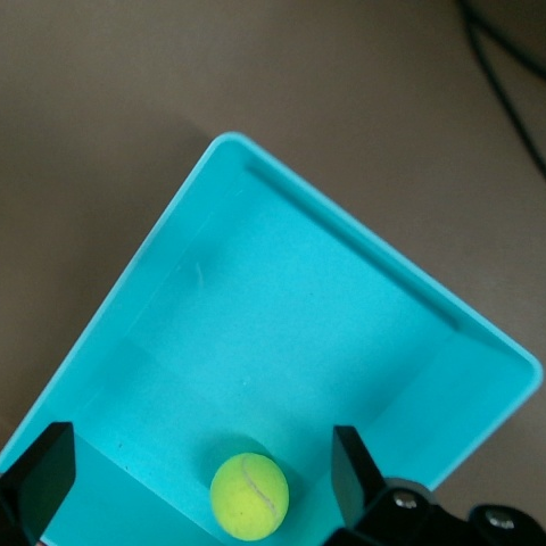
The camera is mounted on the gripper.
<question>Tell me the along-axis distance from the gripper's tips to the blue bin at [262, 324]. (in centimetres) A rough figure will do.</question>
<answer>20 cm</answer>
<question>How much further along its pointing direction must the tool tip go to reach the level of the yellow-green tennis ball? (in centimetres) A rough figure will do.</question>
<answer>16 cm</answer>
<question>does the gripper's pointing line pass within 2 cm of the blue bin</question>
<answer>No</answer>
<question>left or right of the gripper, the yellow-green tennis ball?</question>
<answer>Right</answer>
